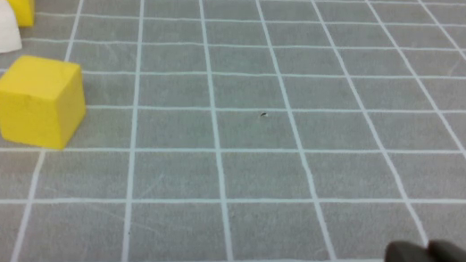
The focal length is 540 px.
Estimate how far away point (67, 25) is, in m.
0.410
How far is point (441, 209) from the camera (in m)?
0.287
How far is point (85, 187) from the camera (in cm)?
28.2
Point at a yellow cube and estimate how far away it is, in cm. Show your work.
Pixel: (39, 94)
Endpoints: (31, 145), (45, 58)
Apparent size = √((45 − 31)² + (145 − 58)²) = 88 px
True size ≈ 4.9 cm
Distance from the camera = focal length × true size ÷ apparent size = 540 × 4.9 ÷ 88 = 30.1 cm
